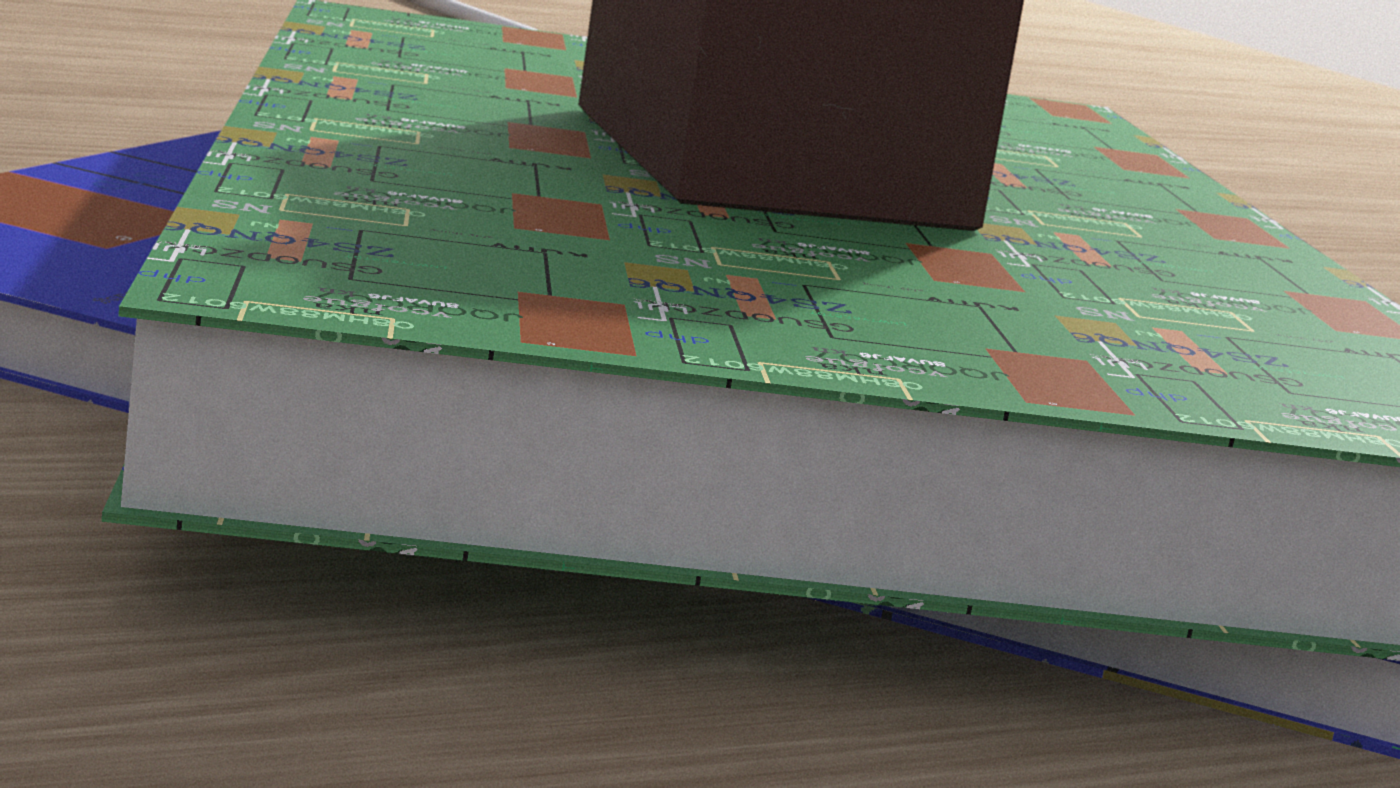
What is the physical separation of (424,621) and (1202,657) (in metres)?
0.084

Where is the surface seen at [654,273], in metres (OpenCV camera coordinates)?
(-0.005, -0.014, 0.271)

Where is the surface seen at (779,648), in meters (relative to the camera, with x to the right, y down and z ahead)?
(0.009, 0.027, 0.256)

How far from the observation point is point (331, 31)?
0.412m

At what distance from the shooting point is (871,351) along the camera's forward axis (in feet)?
0.825

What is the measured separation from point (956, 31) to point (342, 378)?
0.381ft

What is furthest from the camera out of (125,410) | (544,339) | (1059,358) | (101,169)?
(101,169)

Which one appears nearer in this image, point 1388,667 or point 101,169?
point 1388,667

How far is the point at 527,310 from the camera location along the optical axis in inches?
9.71

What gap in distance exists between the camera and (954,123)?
31.7 centimetres

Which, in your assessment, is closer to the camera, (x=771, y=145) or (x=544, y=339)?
(x=544, y=339)

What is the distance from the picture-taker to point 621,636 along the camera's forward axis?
9.96 inches

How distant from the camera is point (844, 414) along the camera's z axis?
0.237m

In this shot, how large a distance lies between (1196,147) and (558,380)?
0.461 meters

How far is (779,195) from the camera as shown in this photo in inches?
12.36

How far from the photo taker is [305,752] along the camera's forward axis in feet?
0.706

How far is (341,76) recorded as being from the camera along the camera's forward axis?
0.369m

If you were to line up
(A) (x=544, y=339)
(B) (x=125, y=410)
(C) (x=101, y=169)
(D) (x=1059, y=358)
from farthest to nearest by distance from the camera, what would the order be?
1. (C) (x=101, y=169)
2. (B) (x=125, y=410)
3. (D) (x=1059, y=358)
4. (A) (x=544, y=339)

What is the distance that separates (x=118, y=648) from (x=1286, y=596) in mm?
118

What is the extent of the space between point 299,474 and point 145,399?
1.6 cm

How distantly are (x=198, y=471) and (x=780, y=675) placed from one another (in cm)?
6.4

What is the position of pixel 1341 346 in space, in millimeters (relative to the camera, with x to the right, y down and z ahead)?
(77, -6, 288)

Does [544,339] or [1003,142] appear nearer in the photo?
[544,339]
